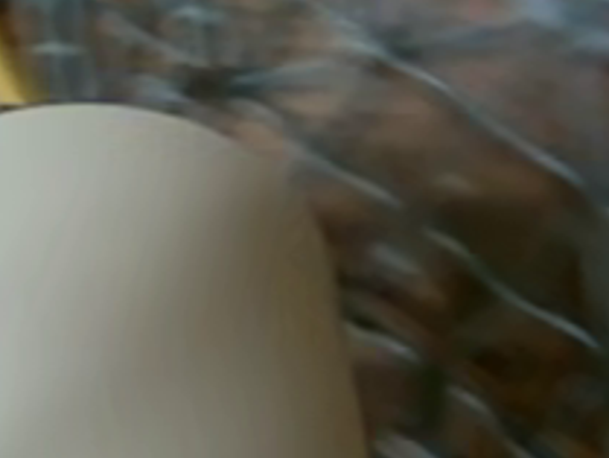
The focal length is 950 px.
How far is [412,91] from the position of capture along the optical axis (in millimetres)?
321

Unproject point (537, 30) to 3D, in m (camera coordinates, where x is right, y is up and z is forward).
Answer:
(0.067, 0.058, 0.311)

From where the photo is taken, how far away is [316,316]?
10.1 centimetres

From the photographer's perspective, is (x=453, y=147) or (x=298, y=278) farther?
(x=453, y=147)

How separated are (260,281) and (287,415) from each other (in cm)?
1.4

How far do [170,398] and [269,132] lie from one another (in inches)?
9.95

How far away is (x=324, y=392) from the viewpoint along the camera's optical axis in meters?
0.096

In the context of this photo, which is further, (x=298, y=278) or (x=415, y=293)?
(x=415, y=293)

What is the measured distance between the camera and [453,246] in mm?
325

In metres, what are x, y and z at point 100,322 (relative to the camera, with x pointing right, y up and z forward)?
(-0.018, -0.008, 0.083)

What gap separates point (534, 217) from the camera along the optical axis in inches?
12.56

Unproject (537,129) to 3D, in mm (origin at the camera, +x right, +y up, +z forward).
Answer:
(68, 29, 315)

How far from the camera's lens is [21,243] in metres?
0.086

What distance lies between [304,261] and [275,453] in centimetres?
2.4

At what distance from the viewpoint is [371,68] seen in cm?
32.1

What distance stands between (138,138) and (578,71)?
0.779ft

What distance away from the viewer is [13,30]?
0.329 meters

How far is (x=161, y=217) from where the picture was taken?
9.2cm

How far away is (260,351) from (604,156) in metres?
0.241

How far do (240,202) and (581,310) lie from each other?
0.240m

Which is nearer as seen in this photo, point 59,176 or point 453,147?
point 59,176
